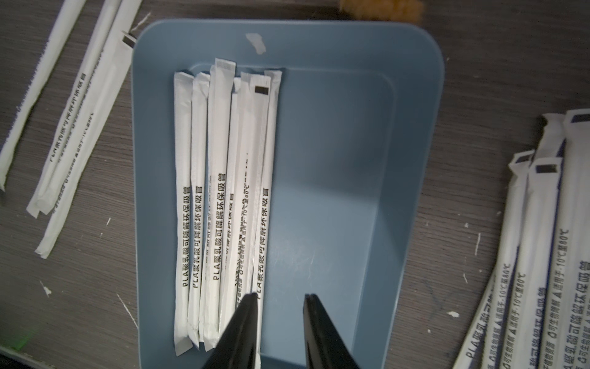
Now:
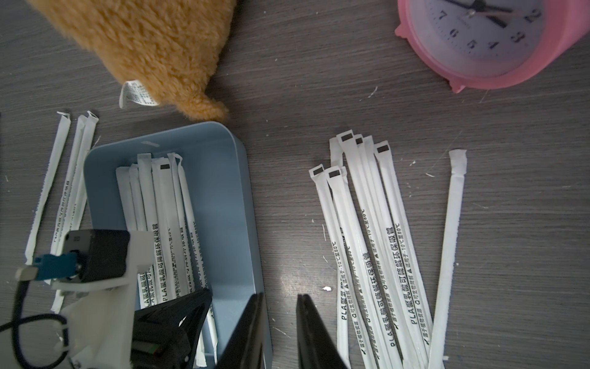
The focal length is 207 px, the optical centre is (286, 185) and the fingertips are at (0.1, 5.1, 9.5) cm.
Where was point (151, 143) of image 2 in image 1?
[258, 41]
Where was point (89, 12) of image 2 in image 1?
out of view
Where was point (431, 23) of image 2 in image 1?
out of view
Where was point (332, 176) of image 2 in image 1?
[541, 172]
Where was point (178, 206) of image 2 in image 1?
[267, 158]
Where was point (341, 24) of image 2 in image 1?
out of view
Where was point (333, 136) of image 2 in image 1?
[553, 112]
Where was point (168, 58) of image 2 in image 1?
out of view
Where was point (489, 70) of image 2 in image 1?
out of view
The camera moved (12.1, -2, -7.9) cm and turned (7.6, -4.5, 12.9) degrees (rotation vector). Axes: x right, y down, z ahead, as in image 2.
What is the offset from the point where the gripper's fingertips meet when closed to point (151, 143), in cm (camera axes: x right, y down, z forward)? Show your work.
Same point in image 1: (258, 41)
Lens distortion: small
Corrected for the turn = (258, 41) rotated by (-7.6, 4.5, -12.9) degrees = (250, 87)
Shift in x = 250 - 151 = 99 px
Pixels from centre = 250 - 286 = -36 px
Depth = (focal length * move right - pixels from centre * move ahead) / shift = (207 * 12.1 - (-36) * (-7.9)) / 99 = (2504.7 - 284.4) / 99 = 2220.3 / 99 = 22.4 cm
Right of the camera ~ -14.6 cm
Down from the camera ~ -4.2 cm
Offset = (right, down, depth) - fingertips = (-14.6, -4.2, 22.4) - (0.1, 5.1, 9.5) = (-14.7, -9.3, 12.9) cm
Would closing now pinch that exact spot? no
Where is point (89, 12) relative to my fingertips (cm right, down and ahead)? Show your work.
Same point in image 1: out of view, so can't triangulate
Depth by eye ~ 12.7 cm
Right of the camera ~ -12.1 cm
Down from the camera ~ -9.9 cm
Offset = (right, down, depth) - fingertips = (-12.1, -9.9, 12.7) - (0.1, 5.1, 9.5) = (-12.2, -15.0, 3.2) cm
Would closing now pinch that exact spot? no
